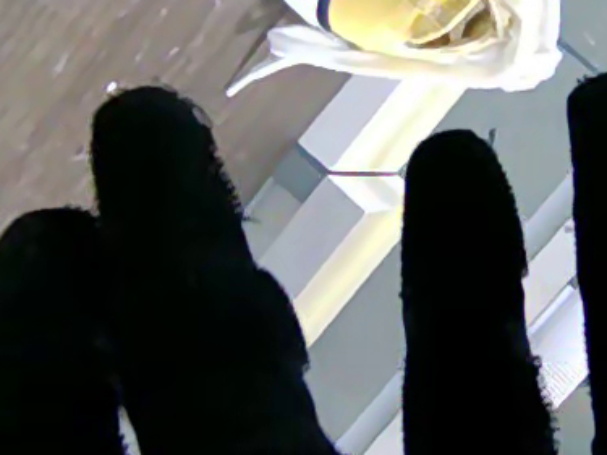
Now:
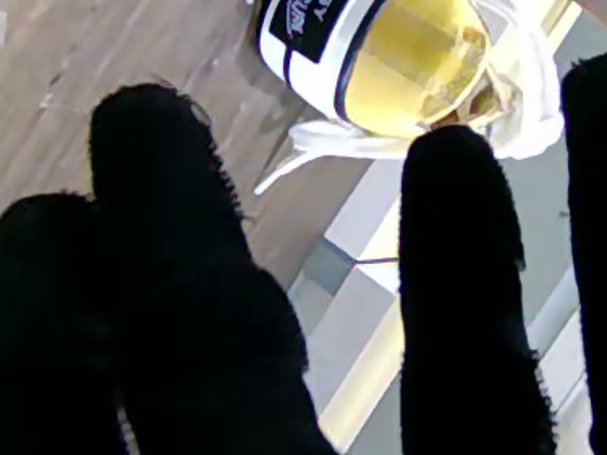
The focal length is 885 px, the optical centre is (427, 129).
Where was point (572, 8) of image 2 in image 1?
out of view
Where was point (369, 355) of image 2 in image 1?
[330, 267]
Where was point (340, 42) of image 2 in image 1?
out of view
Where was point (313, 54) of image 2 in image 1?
out of view
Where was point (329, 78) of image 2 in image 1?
out of view
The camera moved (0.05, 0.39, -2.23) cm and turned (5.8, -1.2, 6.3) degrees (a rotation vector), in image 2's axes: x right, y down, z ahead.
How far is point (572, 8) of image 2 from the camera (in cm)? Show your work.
Match in image 1: out of view, so can't triangulate
Depth ≈ 57.8 cm
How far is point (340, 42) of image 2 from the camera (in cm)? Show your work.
Match in image 1: out of view, so can't triangulate
Depth ≈ 28.8 cm
